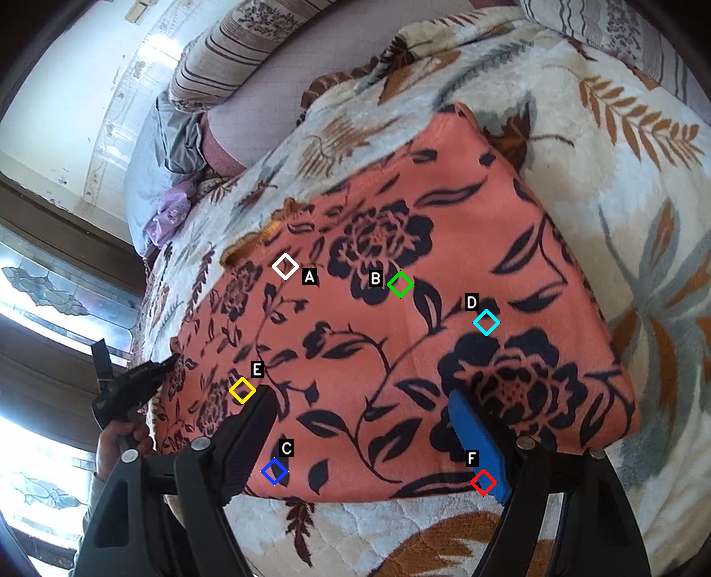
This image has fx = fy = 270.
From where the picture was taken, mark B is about one hundred fifty-one millimetres away.
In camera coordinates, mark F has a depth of sixty-eight millimetres.
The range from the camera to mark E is one hundred ninety-six millimetres.
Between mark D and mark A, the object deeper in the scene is mark A.
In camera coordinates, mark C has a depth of one hundred forty-three millimetres.
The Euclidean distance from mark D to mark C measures one hundred forty-seven millimetres.
